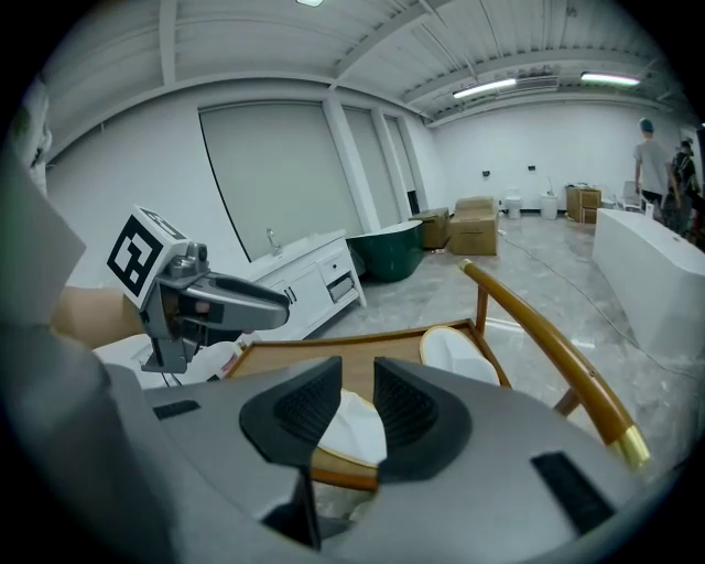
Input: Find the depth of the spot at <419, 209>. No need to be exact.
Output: 134 inches
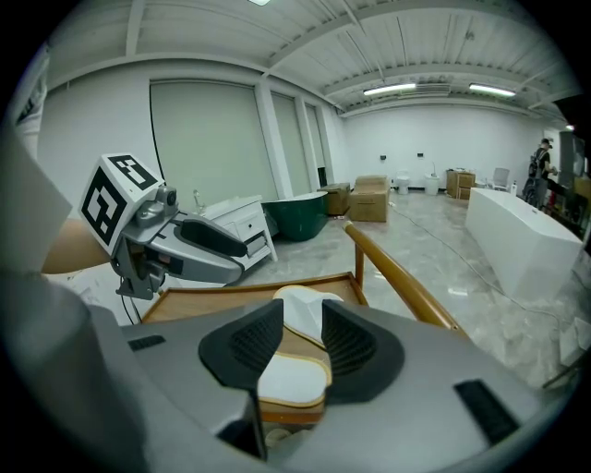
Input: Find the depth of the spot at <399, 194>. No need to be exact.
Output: 129 inches
